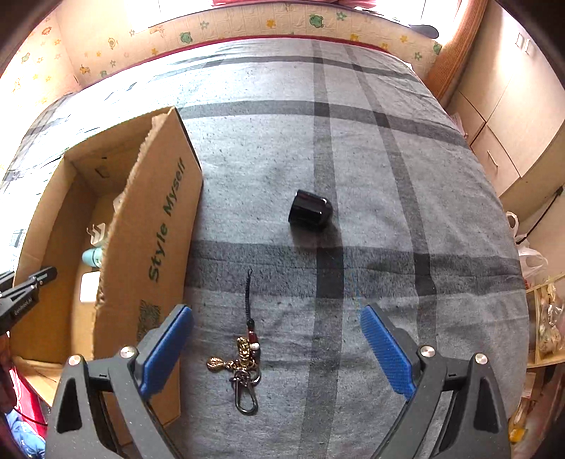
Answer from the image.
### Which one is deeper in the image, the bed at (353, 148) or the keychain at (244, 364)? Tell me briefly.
The bed is more distant.

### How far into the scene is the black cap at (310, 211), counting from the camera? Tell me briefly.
8.3in.

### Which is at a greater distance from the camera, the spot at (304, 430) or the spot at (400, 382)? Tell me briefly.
The spot at (304, 430) is further away.

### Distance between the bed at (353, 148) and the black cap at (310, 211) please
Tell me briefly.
The distance is about 6.1in.

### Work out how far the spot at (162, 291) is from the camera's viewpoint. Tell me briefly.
Close to 6.4in.

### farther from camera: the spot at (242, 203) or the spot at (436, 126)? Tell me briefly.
The spot at (436, 126) sits farther back.

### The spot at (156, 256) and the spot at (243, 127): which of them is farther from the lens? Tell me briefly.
The spot at (243, 127) sits farther back.

